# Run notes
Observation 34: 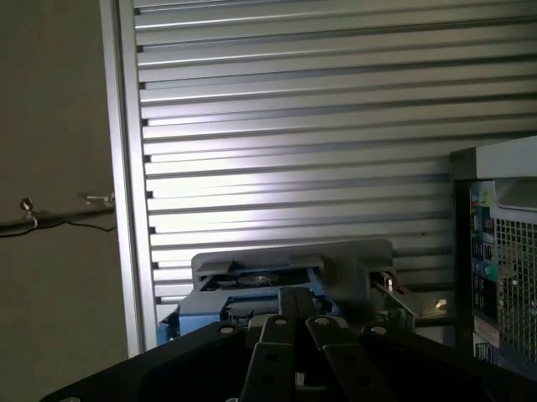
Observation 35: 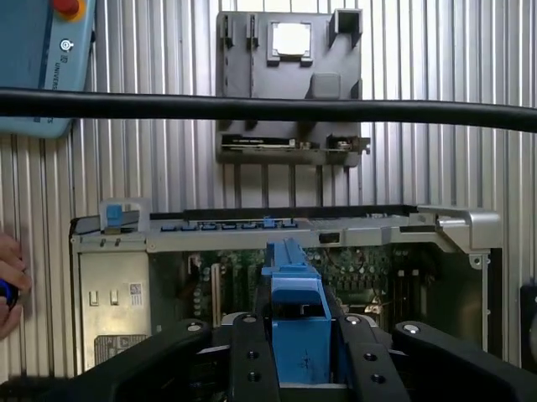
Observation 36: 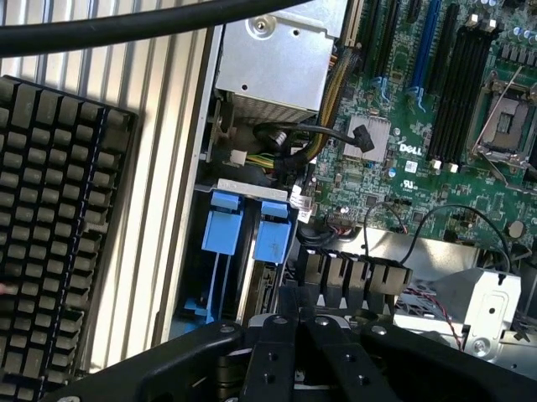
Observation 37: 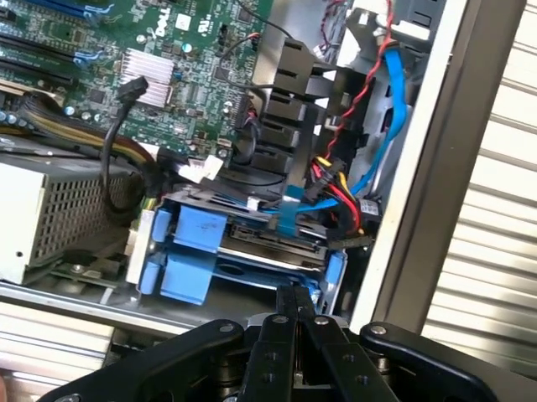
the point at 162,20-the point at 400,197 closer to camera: The point at 400,197.
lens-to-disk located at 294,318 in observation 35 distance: 0.116 m.
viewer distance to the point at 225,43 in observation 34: 0.358 m.
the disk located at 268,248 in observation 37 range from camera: 0.201 m.
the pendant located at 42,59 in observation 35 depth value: 0.436 m.
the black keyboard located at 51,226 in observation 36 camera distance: 0.320 m.
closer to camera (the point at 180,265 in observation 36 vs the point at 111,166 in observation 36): The point at 180,265 in observation 36.
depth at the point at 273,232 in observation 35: 0.313 m.
